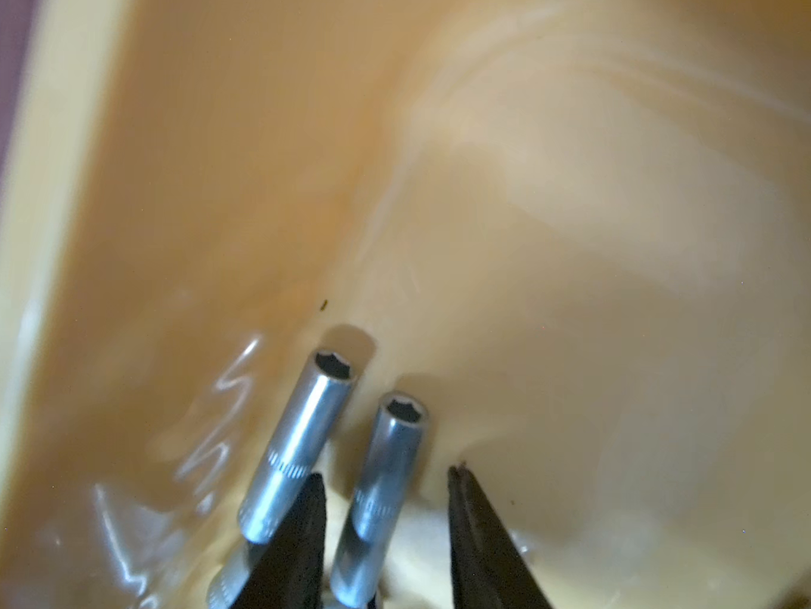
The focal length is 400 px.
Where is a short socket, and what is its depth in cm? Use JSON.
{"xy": [325, 381], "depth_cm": 8.8}
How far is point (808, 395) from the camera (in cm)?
8.1
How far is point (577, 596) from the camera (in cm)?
9.7
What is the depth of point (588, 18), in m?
0.075
